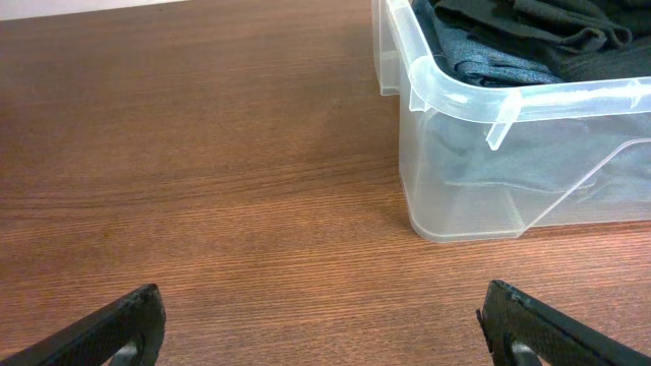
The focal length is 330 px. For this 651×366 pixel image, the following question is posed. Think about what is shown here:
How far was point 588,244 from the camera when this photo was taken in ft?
0.74

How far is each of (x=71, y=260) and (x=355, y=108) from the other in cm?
27.4

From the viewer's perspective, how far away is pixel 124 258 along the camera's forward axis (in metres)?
0.25

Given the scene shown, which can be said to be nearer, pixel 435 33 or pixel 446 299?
pixel 446 299

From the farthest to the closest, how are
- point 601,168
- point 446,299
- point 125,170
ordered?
point 125,170
point 446,299
point 601,168

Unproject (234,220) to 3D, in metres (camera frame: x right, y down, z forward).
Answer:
(-0.073, 0.029, 0.260)

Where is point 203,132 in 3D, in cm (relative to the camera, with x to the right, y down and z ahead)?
(-12.3, -5.1, 32.7)

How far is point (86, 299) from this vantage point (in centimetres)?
22.8

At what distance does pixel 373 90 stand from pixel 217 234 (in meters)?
0.21

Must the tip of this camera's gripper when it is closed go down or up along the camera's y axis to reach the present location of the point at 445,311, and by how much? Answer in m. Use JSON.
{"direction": "down", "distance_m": 0.046}

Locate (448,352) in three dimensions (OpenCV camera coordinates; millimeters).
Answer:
(70, 99, 192)

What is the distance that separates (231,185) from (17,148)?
0.24 m

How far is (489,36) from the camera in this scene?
212 mm

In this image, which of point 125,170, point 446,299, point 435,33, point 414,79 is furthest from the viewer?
point 125,170

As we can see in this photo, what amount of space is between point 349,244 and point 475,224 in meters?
0.09

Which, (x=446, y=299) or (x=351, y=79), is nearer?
(x=446, y=299)

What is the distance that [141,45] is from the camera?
0.45 meters

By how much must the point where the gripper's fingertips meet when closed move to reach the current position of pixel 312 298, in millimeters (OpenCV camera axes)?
(-9, 42, 122)

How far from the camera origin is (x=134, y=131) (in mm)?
337

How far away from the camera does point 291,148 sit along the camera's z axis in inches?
11.97

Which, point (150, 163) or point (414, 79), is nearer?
point (414, 79)

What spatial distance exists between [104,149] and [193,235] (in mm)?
154

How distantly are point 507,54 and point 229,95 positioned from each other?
27.4 centimetres

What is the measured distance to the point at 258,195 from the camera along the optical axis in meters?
0.27

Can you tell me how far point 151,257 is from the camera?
245mm

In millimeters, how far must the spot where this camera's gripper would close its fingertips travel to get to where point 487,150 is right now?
115

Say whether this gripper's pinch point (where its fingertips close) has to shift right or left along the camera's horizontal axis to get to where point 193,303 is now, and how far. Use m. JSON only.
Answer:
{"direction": "left", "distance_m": 0.089}
